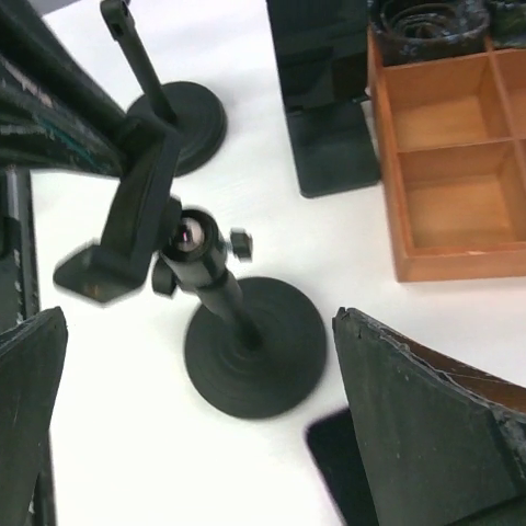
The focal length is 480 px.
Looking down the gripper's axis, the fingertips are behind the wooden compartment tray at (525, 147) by 0.205 metres.
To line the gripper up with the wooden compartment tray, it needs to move 0.238 metres to the right.
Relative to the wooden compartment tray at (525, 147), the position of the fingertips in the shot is lower.
